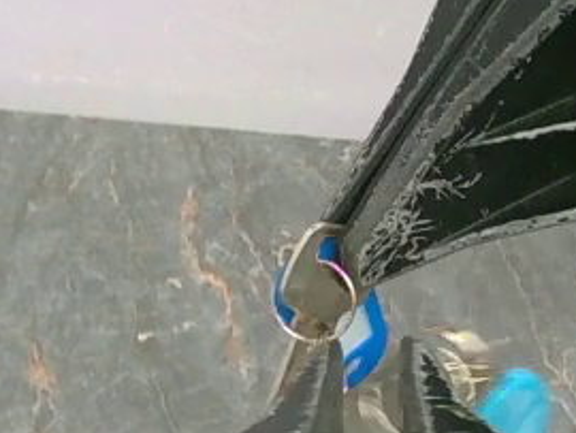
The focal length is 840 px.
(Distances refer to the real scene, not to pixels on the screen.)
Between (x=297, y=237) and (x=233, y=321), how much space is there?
0.086 meters

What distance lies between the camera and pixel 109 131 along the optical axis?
2.131ft

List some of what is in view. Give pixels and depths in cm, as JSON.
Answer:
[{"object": "blue key", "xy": [368, 348], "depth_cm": 19.1}]

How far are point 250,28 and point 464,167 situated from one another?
505mm

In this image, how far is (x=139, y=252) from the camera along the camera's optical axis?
526 mm

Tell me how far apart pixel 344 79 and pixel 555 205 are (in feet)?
1.614

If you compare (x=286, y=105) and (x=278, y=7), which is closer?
(x=278, y=7)

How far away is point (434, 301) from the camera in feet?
1.592

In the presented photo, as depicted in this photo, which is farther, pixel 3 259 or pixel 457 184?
pixel 3 259

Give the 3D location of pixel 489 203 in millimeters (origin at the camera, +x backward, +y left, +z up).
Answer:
(-183, -45, 3)

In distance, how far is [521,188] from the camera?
18.6cm

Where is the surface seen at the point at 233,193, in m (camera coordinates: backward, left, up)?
(-0.580, 0.036, 0.016)

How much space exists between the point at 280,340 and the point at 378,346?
27.3cm

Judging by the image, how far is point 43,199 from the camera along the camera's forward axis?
573 mm

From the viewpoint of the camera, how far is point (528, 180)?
18.6 cm

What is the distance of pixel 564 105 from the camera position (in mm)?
179

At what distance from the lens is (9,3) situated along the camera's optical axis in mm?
678

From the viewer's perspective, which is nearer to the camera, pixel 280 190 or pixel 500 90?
pixel 500 90
